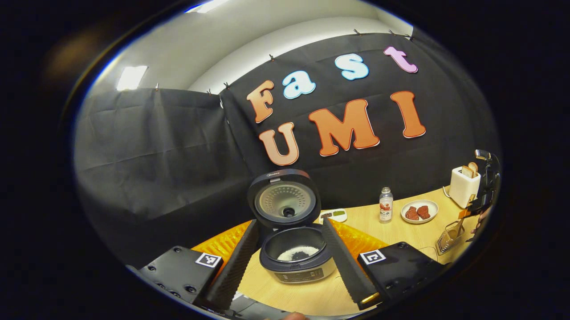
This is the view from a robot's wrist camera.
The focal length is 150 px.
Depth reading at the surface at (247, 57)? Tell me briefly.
110.5 cm or so.

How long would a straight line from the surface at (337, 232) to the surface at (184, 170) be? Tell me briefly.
I get 89.6 cm.

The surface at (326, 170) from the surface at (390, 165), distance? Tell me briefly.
I'd say 39.0 cm.

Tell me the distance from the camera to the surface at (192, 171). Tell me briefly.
Around 75.2 cm.

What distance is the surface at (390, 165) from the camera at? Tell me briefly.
Roughly 61.9 cm.

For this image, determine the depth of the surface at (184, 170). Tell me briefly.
Close to 71.0 cm.

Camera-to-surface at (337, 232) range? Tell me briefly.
About 10.5 cm.

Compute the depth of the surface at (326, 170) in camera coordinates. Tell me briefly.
About 83.4 cm from the camera.

